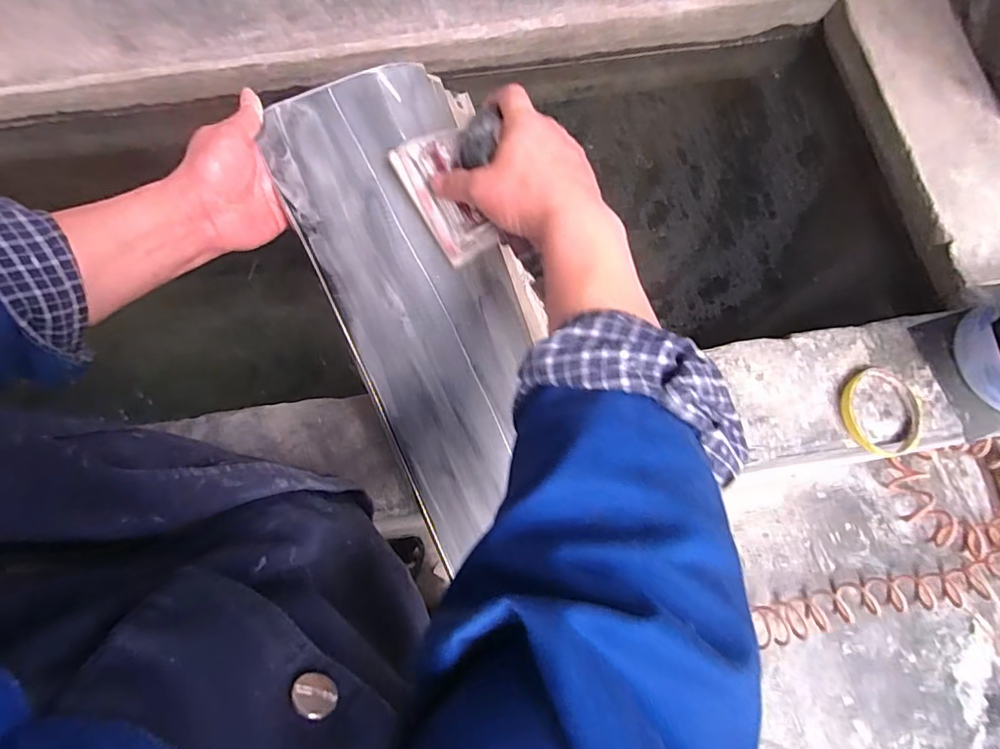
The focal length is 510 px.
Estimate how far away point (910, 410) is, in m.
0.515
